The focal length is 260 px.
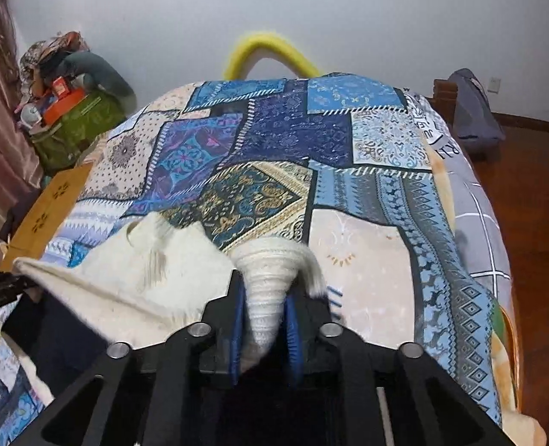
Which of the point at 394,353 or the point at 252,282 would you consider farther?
the point at 252,282

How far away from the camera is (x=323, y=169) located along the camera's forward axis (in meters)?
0.36

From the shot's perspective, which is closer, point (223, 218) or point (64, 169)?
point (223, 218)

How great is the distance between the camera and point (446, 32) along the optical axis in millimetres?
817

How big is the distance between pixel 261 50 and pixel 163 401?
1.36m

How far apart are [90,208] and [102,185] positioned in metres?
0.07

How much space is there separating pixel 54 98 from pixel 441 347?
6.052 feet

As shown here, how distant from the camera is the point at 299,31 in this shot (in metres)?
1.00

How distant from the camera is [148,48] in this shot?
1111mm

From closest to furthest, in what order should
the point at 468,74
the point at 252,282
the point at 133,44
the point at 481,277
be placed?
the point at 252,282, the point at 481,277, the point at 468,74, the point at 133,44

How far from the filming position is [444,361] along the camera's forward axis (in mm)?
140

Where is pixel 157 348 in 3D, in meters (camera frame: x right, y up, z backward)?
(-0.036, -0.039, -0.070)

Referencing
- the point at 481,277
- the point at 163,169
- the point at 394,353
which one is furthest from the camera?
the point at 163,169

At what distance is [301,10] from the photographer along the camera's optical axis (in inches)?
35.82

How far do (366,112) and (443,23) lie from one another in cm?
104.6

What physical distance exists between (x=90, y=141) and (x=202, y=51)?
72.3cm

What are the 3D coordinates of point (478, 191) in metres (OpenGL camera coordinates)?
(0.308, 0.044, -0.309)

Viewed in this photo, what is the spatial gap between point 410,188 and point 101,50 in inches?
69.28

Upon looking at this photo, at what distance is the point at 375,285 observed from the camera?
0.19m

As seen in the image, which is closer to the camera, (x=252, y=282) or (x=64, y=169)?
(x=252, y=282)

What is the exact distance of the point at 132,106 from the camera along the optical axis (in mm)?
1421

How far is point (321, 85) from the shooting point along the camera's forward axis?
492 millimetres

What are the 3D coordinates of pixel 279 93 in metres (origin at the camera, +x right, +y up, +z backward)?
(0.013, 0.273, -0.513)
